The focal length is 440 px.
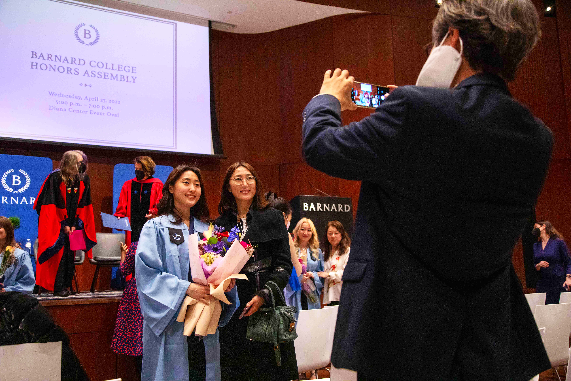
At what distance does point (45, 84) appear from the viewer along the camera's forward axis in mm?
6324

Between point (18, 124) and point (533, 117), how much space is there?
22.4ft

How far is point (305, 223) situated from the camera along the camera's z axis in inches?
217

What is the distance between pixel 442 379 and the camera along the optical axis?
86cm

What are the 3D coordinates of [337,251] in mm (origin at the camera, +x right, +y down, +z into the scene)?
(656, 765, 5488)

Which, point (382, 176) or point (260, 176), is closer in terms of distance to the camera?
point (382, 176)

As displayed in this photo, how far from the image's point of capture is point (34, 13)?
6.42 meters

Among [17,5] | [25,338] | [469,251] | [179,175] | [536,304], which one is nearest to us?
[469,251]

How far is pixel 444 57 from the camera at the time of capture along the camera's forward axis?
38.2 inches

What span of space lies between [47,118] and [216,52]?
3457 mm

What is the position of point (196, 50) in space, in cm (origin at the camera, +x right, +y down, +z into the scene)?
(-156, -246, 771)

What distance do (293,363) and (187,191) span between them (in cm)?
117

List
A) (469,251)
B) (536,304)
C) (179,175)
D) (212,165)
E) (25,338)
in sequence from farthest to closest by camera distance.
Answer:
(212,165) → (536,304) → (179,175) → (25,338) → (469,251)

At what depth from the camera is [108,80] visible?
6.79 meters

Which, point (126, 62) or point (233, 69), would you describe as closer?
point (126, 62)

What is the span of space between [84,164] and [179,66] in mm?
3145

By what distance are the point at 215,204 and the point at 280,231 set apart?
5.29 metres

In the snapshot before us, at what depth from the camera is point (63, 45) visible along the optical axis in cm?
654

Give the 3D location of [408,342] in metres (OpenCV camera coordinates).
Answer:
(0.24, 0.30, 0.85)

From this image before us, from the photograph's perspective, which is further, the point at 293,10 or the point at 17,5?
the point at 293,10

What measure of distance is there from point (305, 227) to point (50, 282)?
2.93 m

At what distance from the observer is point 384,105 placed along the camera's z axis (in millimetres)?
880

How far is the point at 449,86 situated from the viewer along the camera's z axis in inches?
38.8
